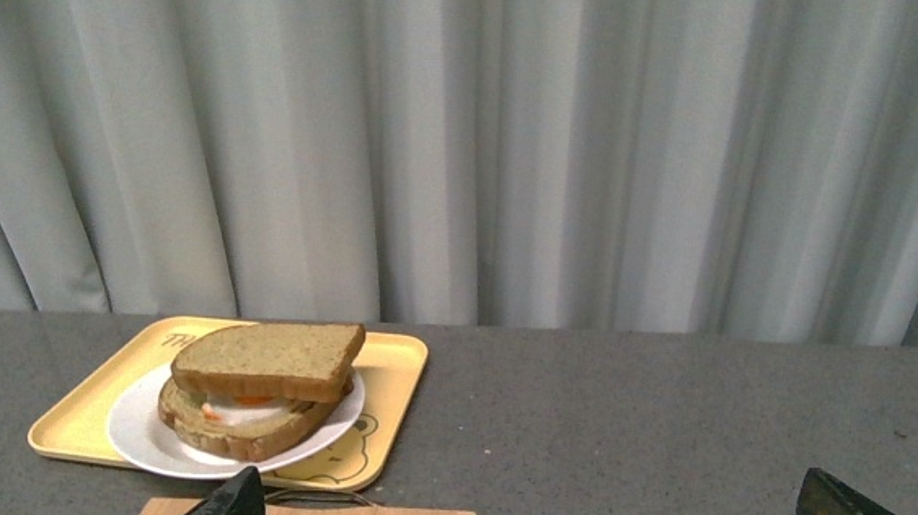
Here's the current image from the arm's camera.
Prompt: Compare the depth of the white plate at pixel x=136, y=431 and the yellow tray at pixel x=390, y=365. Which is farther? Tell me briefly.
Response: The yellow tray, by depth.

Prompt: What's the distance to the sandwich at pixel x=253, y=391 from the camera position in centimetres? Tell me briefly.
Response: Close to 51.5 centimeters.

